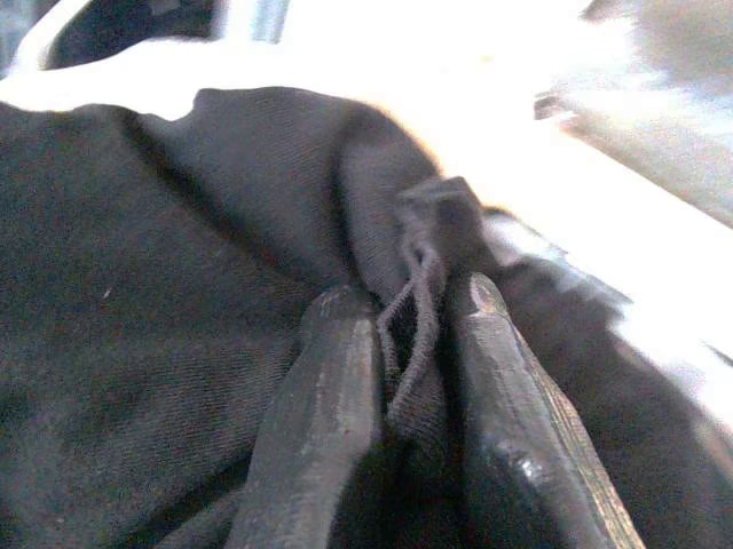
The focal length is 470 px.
Of the point at (214,291) and the point at (644,262), the camera is closer to the point at (214,291).
The point at (474,514) is at a depth of 58 millimeters.
The vector from the point at (273,121) to the point at (214,291) has a length of 39 millimeters.
From where the picture was taken, the point at (392,316) is about 72 millimeters away.
From the lens, the point at (363,188) is about 96 millimeters away.
Along the camera's viewing axis, the point at (273,121) is 102 millimeters out.
